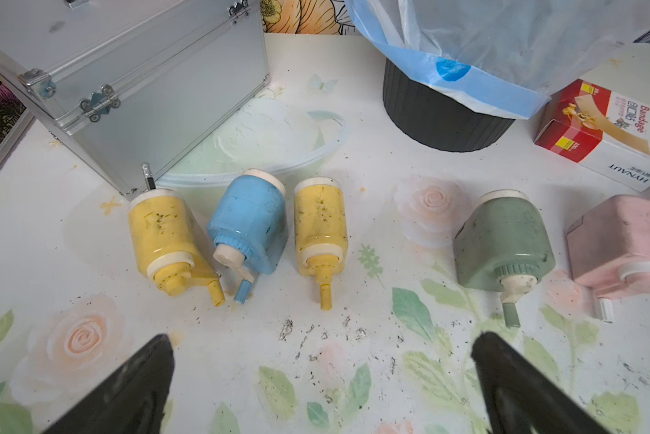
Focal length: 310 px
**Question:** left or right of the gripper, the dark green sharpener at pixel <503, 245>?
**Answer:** right

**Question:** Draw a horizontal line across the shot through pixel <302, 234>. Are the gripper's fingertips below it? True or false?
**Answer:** true

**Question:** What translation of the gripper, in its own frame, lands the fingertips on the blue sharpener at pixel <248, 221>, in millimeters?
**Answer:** left: 68 mm, down: 62 mm, forward: 157 mm

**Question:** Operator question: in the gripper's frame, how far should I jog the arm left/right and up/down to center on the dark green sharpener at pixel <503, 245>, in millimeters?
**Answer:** right: 147 mm, down: 77 mm

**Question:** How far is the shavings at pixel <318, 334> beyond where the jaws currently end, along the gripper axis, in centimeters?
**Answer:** 13.7 cm

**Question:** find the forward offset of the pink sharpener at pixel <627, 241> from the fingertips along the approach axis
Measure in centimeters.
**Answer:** 15.5 cm

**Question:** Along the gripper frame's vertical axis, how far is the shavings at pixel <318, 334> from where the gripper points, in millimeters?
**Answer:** down: 168 mm

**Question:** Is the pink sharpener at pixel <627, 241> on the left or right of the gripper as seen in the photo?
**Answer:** right

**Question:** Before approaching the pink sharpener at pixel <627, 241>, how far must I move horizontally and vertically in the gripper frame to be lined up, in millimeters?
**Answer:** right: 261 mm, down: 80 mm

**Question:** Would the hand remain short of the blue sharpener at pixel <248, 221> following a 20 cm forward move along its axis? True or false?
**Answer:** false

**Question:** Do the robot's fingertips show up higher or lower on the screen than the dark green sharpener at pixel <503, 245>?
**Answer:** lower

